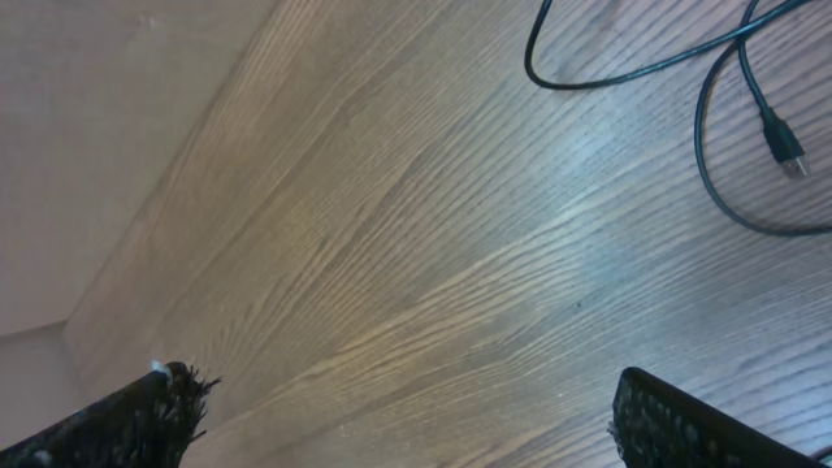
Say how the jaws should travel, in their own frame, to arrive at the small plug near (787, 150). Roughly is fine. 247 mm to the right; 6 mm up; 204 mm forward
